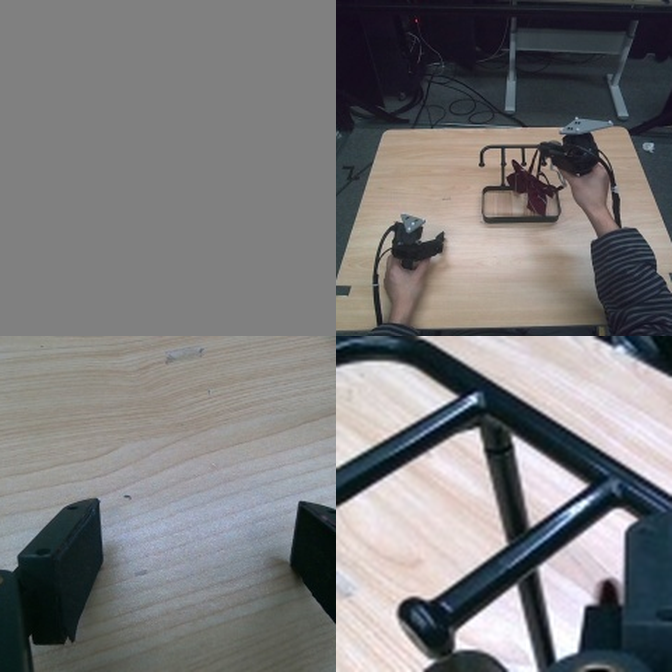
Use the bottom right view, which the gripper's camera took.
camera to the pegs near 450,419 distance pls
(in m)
It's roughly 0.167 m from the lens.
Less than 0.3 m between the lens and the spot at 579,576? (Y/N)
N
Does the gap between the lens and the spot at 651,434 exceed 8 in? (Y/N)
Y
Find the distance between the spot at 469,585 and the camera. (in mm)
That's 129 mm.
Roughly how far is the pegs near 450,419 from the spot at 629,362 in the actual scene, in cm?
Around 38.0 cm, point to point.
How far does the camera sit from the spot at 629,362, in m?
About 0.520 m from the camera.
